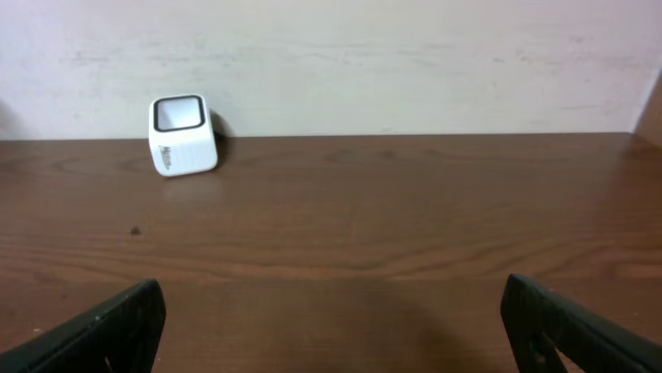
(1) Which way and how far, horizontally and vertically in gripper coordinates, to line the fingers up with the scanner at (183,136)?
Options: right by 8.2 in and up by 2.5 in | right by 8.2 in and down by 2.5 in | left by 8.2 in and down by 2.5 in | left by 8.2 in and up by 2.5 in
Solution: left by 8.2 in and down by 2.5 in
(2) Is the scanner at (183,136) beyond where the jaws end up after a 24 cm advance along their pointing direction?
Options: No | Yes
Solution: Yes
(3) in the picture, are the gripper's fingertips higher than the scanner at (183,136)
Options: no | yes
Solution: no
